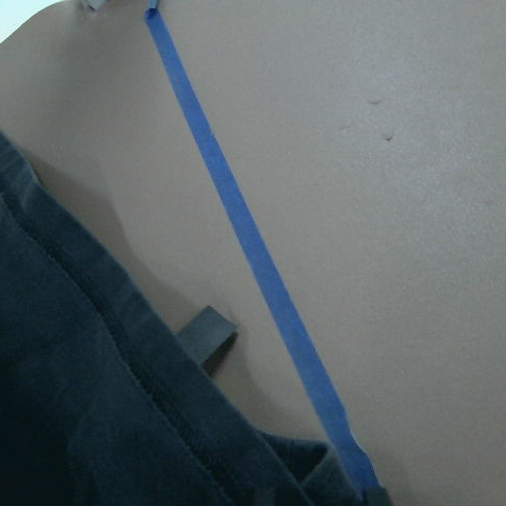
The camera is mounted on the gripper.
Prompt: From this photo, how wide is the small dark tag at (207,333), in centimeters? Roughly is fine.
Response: 2

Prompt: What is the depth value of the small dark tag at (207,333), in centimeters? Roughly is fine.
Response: 20

